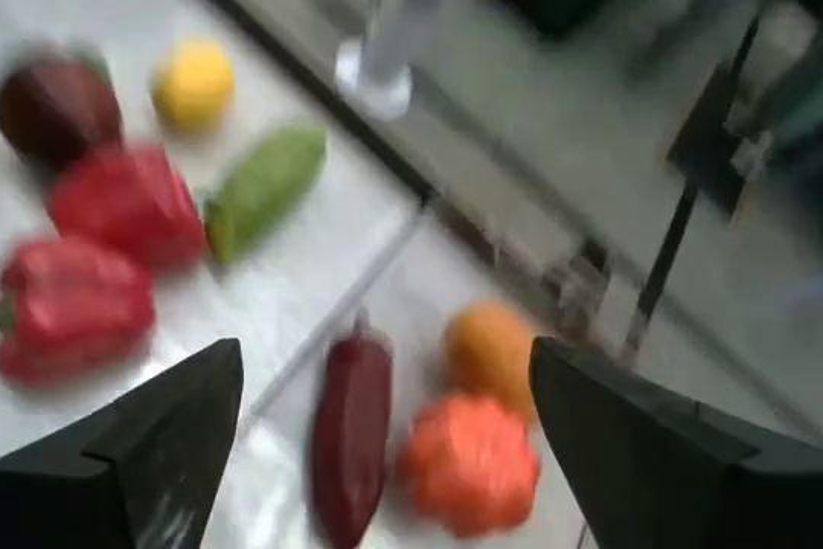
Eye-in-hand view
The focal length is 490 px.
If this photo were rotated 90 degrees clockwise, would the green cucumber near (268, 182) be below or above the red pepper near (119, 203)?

Below.

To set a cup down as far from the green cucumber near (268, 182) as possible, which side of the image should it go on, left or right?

Right.

